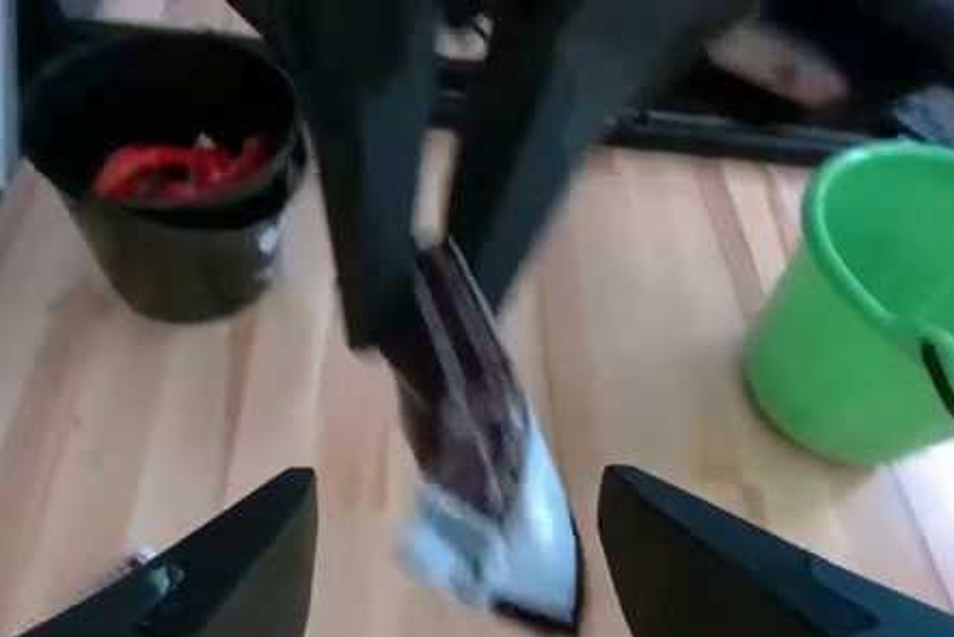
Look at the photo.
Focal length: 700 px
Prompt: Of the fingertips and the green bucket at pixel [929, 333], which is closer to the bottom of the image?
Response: The fingertips

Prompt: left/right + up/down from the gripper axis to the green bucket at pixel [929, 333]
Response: Right 0.212 metres and down 0.029 metres

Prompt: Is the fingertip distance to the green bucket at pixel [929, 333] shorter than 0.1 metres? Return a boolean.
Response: False

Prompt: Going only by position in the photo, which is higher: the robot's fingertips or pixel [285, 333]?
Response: Pixel [285, 333]

